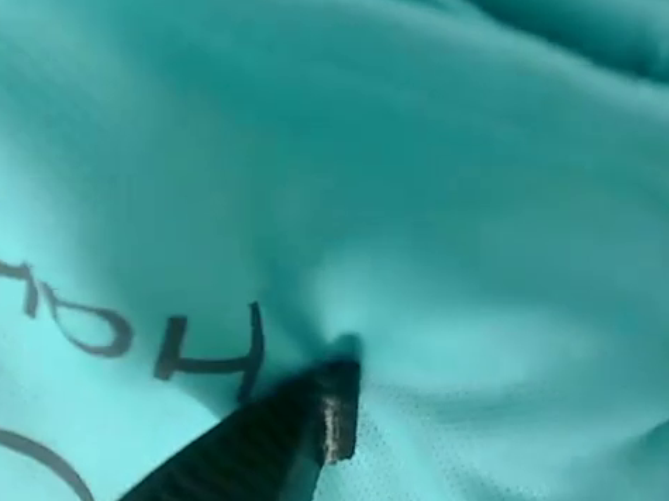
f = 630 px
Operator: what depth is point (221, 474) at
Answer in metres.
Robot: Looks like 0.096 m.
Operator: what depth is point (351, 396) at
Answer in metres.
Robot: Looks like 0.118 m.
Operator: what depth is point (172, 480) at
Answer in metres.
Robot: Looks like 0.093 m.
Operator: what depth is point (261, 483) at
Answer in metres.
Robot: Looks like 0.096 m.
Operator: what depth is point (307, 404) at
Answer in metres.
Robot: Looks like 0.115 m.
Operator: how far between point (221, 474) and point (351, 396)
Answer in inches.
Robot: Approximately 1.2 in.
